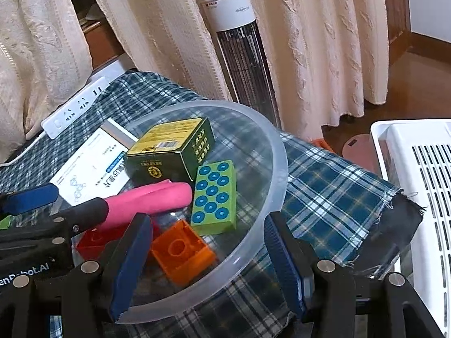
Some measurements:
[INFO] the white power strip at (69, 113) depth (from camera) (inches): 19.3
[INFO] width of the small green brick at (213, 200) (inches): 1.3
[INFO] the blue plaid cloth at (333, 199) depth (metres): 0.157
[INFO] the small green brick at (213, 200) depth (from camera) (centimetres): 18.1
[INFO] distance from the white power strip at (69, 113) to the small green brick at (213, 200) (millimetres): 458
